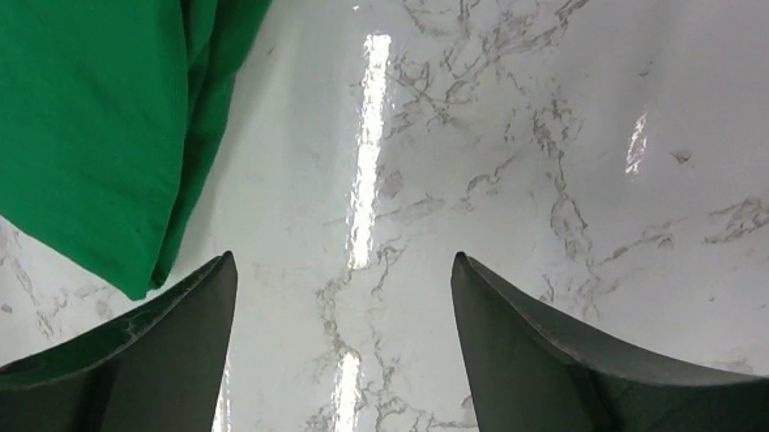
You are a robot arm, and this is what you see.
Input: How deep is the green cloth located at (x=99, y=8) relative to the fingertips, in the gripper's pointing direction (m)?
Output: Around 0.082m
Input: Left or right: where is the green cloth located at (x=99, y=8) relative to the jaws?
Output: Left
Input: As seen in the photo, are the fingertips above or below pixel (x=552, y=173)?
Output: Below
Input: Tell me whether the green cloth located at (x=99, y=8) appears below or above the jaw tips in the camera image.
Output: Above
